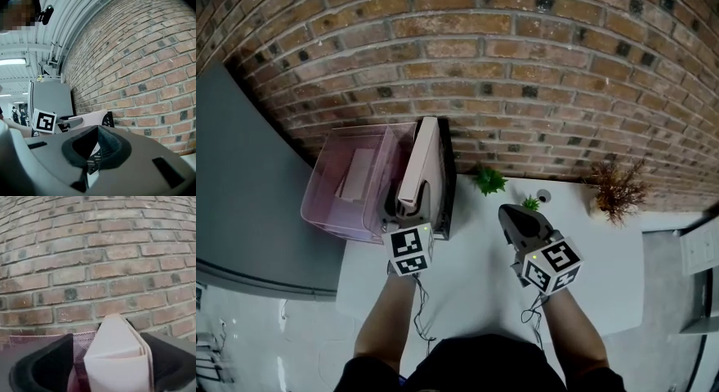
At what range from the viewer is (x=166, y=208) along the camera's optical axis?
0.345m

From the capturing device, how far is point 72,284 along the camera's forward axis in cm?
32.8

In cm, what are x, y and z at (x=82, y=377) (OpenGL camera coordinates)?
(-5.3, -26.6, -29.6)

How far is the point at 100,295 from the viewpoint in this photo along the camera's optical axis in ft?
1.052

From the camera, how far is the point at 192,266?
31.8 cm

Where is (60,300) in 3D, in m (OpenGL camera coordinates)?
(-0.117, -0.022, -0.324)

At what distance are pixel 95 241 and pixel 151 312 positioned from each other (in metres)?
0.302

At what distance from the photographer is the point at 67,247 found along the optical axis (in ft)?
1.115

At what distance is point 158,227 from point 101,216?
0.239 metres

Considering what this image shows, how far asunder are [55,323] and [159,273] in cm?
37.7

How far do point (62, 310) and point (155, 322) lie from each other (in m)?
0.292

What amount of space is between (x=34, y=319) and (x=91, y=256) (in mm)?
277

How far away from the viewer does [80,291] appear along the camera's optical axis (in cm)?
32.5

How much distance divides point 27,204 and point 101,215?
1.307ft

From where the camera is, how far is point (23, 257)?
1.127ft

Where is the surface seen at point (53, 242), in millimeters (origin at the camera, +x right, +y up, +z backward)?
(-164, 181, -344)

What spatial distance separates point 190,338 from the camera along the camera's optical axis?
11.53 inches

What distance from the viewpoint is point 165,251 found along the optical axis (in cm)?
32.6
